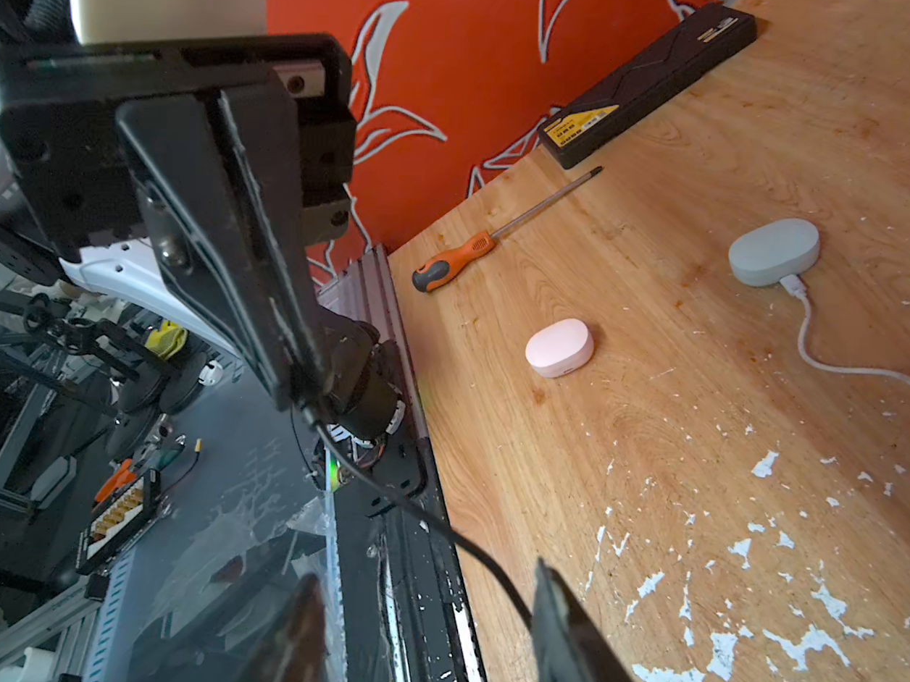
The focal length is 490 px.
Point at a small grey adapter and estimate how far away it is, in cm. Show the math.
Position in the image: (775, 251)
Edges: (765, 225), (785, 275)
Size in pixels = √((785 − 765)² + (275 − 225)²) = 54 px
Physical size ≈ 4.3 cm
Distance from the camera = focal length × physical size / size in pixels = 490 × 4.3 / 54 = 39.0 cm
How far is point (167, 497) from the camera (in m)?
0.684
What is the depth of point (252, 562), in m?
0.525
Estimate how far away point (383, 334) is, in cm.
62.7
